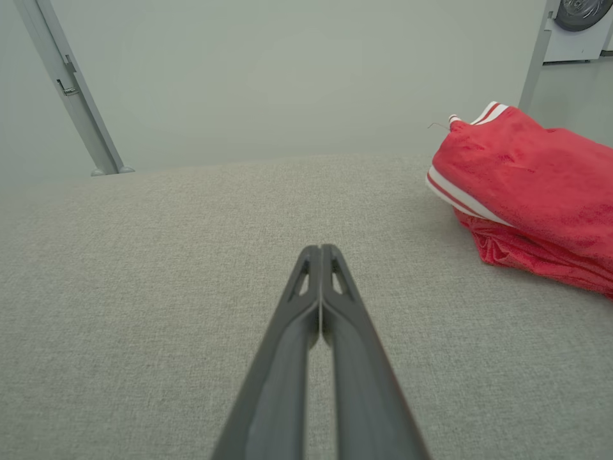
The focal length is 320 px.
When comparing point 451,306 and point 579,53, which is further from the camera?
point 579,53

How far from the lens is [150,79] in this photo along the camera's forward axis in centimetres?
64.9

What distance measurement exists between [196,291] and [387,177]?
230mm

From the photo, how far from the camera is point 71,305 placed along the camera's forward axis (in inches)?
9.47

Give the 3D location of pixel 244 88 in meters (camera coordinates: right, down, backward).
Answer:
(-0.129, -0.296, -0.655)

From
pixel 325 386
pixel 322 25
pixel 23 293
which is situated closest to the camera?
pixel 325 386

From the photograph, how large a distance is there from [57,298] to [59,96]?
63.7 cm

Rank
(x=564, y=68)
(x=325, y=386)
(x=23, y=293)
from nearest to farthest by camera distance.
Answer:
(x=325, y=386), (x=23, y=293), (x=564, y=68)

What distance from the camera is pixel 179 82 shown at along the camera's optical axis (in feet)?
2.138

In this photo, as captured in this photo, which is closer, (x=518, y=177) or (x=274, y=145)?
(x=518, y=177)

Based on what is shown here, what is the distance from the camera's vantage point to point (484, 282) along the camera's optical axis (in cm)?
22.4

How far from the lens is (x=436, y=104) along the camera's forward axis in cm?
66.3

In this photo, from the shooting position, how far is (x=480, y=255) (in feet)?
0.793

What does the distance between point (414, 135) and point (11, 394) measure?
743 millimetres

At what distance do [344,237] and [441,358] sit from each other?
4.76 inches

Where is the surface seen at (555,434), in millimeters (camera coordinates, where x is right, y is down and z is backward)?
(129, 106, -156)

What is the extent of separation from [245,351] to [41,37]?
77.1cm

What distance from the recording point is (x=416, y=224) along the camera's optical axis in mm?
278

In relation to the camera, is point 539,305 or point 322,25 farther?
point 322,25

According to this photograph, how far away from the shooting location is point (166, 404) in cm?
18.4

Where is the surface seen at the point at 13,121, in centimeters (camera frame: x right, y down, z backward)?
(-66.8, -24.8, -69.5)

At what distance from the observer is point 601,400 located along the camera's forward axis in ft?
0.537

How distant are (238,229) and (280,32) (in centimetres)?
47.7
